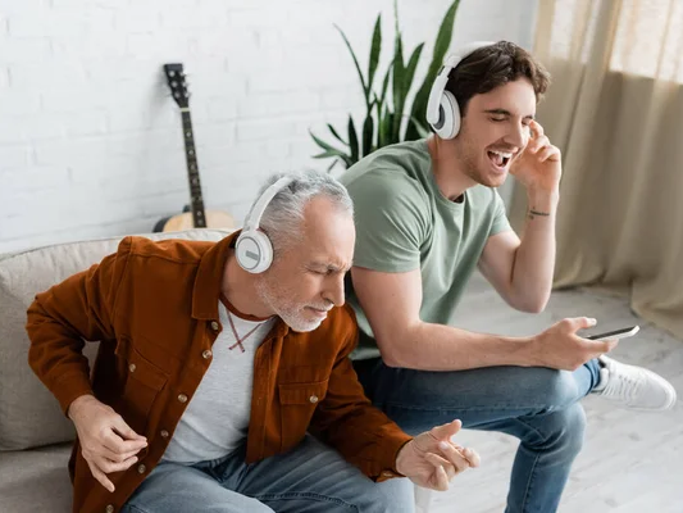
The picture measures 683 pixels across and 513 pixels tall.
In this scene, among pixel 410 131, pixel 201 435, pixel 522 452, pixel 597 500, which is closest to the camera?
pixel 201 435

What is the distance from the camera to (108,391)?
1.66 m

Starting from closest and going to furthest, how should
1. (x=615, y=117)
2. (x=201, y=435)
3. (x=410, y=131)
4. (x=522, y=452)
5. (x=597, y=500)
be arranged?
(x=201, y=435) < (x=522, y=452) < (x=597, y=500) < (x=410, y=131) < (x=615, y=117)

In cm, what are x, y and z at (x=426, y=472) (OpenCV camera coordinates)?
(14, 36, 156)

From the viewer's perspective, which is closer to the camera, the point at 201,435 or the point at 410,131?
the point at 201,435

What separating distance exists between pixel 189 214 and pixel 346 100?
2.54ft

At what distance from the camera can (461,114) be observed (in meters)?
1.85

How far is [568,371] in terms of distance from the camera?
1827 millimetres

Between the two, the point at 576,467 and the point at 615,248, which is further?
the point at 615,248

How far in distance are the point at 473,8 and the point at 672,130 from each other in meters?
0.92

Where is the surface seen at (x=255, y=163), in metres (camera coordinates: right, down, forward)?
(-0.31, -0.33, 3.35)

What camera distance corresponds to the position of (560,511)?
236 centimetres

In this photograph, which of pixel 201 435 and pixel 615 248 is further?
pixel 615 248

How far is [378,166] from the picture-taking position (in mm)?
1813

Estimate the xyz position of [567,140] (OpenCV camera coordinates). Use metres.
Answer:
(0.88, -0.45, 3.64)

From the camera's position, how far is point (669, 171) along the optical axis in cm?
339

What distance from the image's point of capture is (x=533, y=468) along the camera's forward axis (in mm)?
1933

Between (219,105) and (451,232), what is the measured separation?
4.96ft

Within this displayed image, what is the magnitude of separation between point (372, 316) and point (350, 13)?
192cm

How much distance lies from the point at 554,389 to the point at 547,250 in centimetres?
34

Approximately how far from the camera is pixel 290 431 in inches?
65.9

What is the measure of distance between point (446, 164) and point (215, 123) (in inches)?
59.2

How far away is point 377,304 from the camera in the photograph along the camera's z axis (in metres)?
1.74
